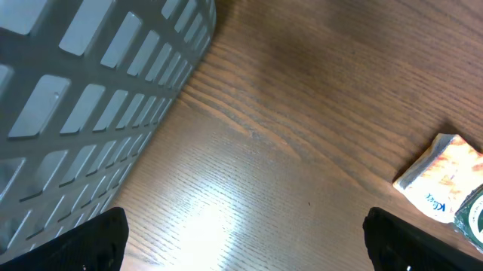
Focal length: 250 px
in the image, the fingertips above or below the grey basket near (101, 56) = below
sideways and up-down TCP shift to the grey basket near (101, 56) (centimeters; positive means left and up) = (7, 6)
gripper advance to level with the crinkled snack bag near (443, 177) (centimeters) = 12
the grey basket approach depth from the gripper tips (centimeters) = 5
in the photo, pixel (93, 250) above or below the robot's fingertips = below
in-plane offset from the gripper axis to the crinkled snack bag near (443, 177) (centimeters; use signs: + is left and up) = (-19, -7)
